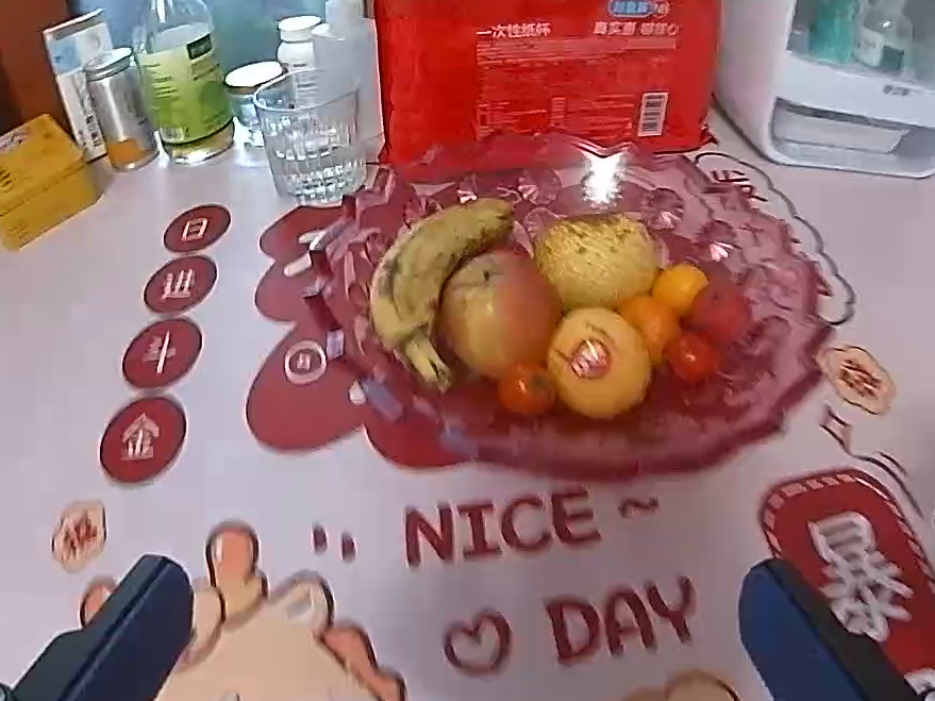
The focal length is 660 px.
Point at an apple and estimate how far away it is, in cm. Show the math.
Pixel: (500, 313)
Endpoints: (442, 333), (555, 291)
Apparent size = sqrt((555 - 442)**2 + (333 - 291)**2) = 121 px
Actual size ~ 6.4 cm
Depth = focal length * actual size / apparent size = 660 * 6.4 / 121 = 34.9 cm
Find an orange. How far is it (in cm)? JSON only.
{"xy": [653, 317], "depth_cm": 34.5}
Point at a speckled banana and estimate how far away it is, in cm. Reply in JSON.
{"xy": [435, 245], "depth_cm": 35.2}
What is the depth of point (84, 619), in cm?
27.2
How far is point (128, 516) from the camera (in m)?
0.31
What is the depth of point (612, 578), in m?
0.29
